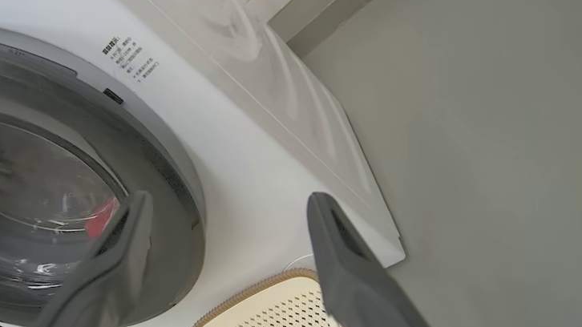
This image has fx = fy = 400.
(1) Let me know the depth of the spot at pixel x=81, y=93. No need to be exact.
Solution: 30 cm
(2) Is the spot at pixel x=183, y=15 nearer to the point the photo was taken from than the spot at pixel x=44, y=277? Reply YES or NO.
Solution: YES
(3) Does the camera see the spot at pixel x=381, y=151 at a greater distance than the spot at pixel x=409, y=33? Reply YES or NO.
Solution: NO
